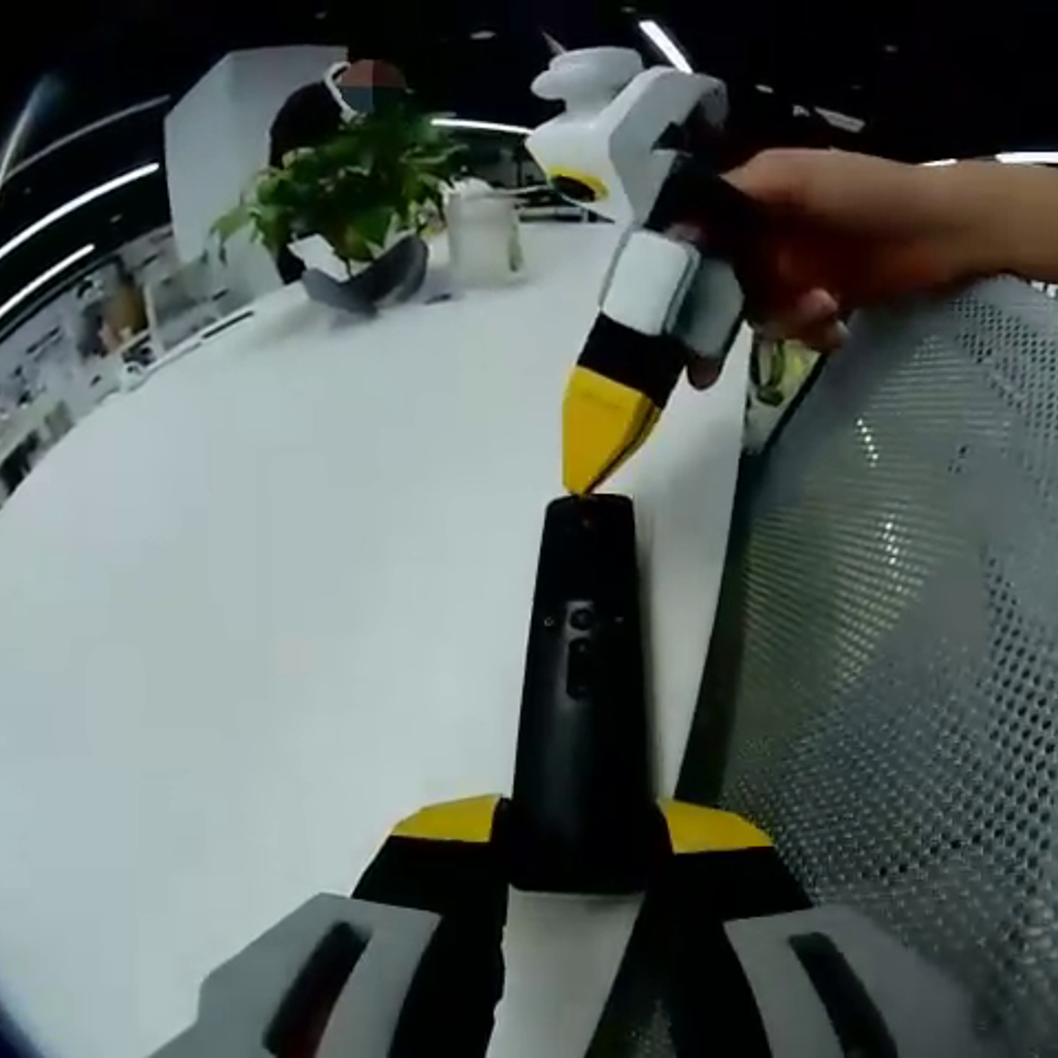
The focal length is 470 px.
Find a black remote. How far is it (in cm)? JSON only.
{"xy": [580, 706], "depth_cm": 11.8}
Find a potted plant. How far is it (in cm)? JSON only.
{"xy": [347, 199], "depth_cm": 40.3}
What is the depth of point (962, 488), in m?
0.107
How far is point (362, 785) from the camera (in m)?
0.128
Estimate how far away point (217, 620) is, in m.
0.171
